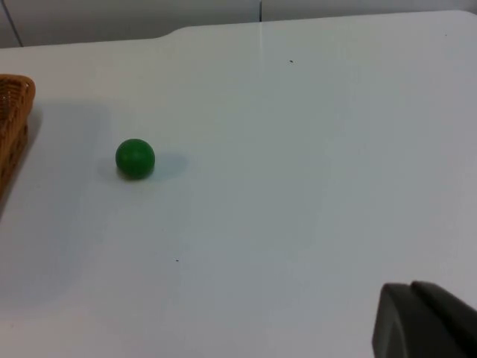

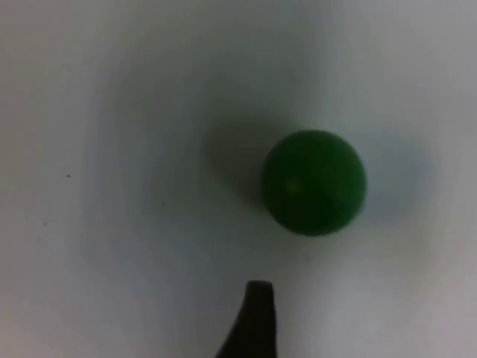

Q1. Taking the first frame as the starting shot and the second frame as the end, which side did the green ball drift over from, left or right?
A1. left

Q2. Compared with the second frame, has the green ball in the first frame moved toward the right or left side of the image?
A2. left

